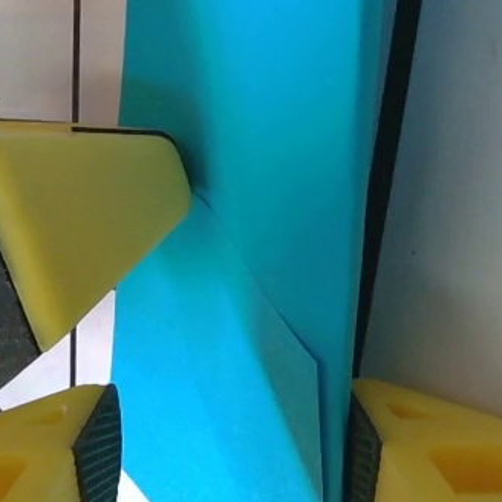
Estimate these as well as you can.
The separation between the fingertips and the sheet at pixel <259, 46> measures 6 centimeters.
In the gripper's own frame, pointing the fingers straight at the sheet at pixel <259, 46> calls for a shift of 1 centimeter right and 5 centimeters up.
